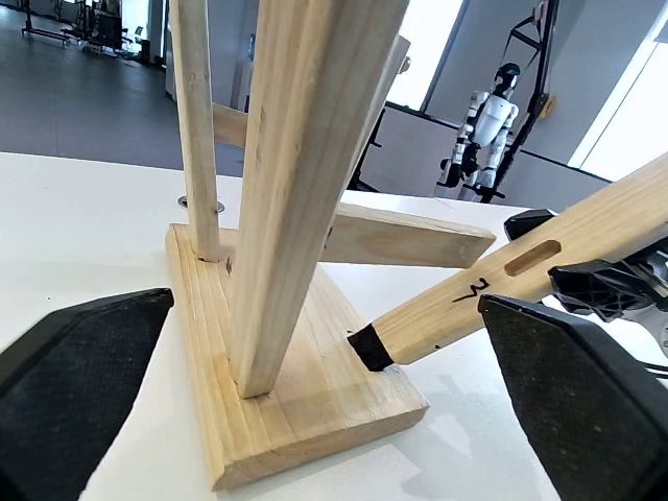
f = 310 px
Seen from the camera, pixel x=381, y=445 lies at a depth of 8 inches.
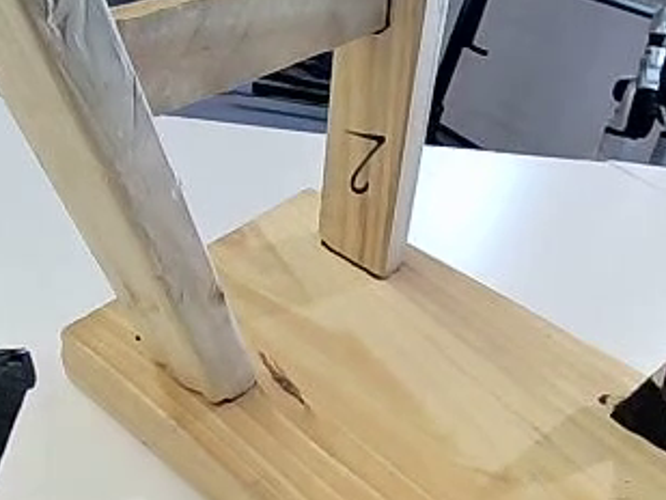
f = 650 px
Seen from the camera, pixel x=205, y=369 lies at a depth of 9 inches.
